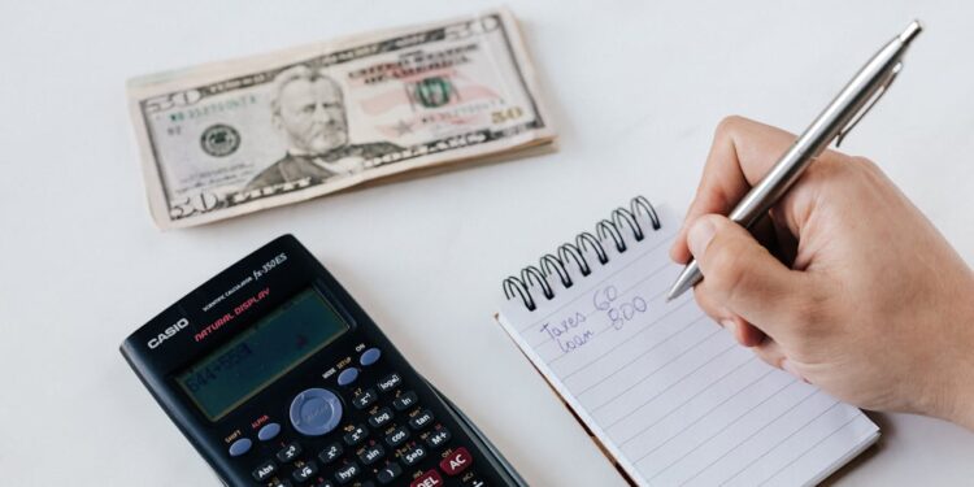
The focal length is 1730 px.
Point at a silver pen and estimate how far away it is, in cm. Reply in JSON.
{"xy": [814, 140], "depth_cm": 58.5}
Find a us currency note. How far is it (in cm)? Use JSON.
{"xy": [334, 114], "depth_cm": 71.1}
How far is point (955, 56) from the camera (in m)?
0.710
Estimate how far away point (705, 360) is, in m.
0.628
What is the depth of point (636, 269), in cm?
64.8
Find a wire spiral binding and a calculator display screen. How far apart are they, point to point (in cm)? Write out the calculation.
Wire spiral binding: pixel (579, 252), depth ≈ 65.3 cm
Calculator display screen: pixel (261, 353), depth ≈ 62.6 cm
Gap in the image plane ≈ 12.2 cm
Depth gap = 65.3 - 62.6 = 2.7 cm
Straight-line distance = √(gap in the image plane² + depth gap²) = √(12.2² + 2.7²) = 12.5 cm
